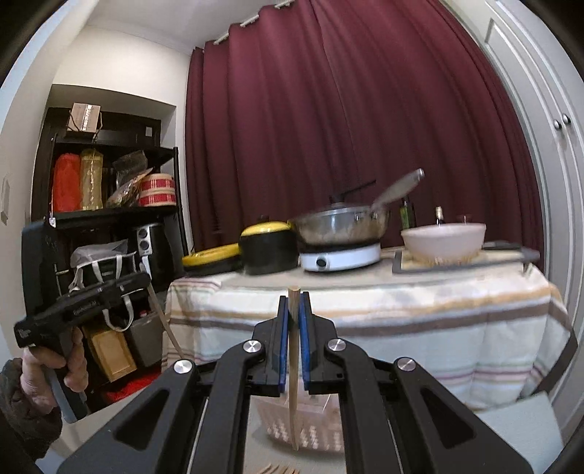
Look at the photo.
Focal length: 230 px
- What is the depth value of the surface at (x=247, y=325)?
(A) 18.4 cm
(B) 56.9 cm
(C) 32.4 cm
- B
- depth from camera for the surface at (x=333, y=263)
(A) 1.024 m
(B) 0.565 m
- B
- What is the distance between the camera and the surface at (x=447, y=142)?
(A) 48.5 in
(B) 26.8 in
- B
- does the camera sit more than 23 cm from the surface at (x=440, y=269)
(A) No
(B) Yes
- B
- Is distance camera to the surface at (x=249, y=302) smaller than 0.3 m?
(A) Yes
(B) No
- B
